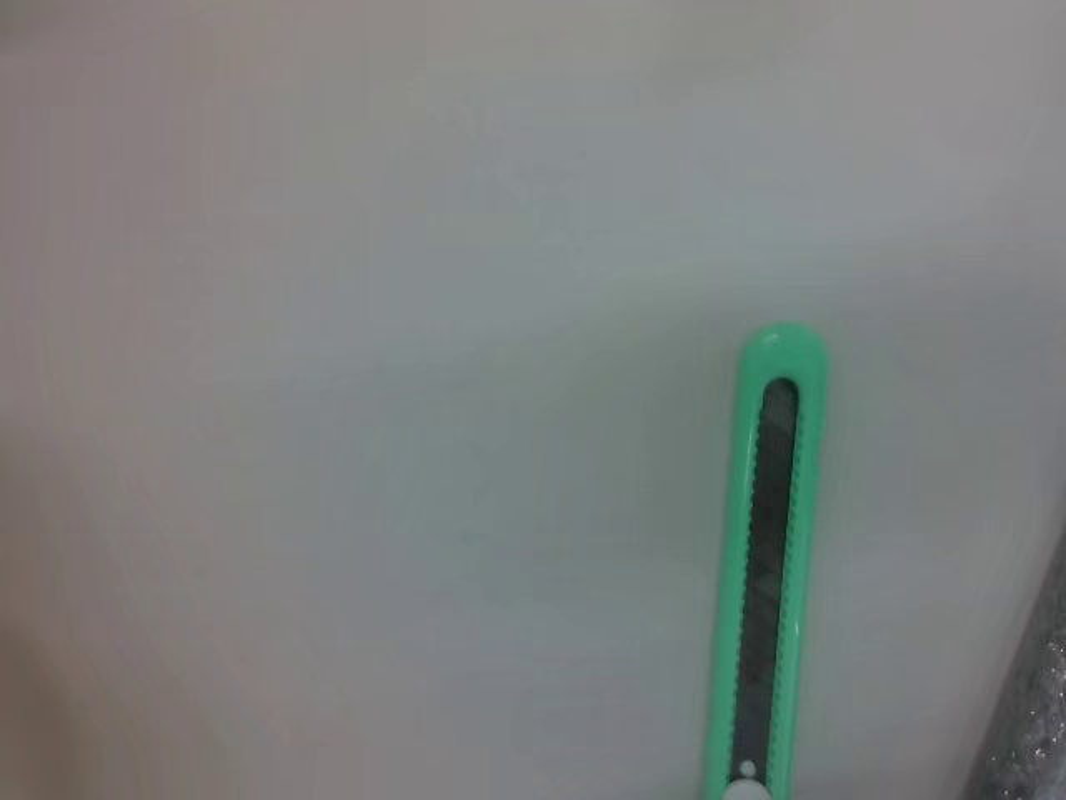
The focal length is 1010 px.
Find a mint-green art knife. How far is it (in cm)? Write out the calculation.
Location: (783, 359)
Edge pixels: (722, 559), (807, 566)
Span in the image = √((807 − 722)² + (566 − 559)²) = 85 px
True span ≈ 1.5 cm
Distance = focal length × true span / span in the image = 1010 × 1.5 / 85 = 17.8 cm
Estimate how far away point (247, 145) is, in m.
0.20
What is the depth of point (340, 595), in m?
0.20
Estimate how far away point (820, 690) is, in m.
0.19
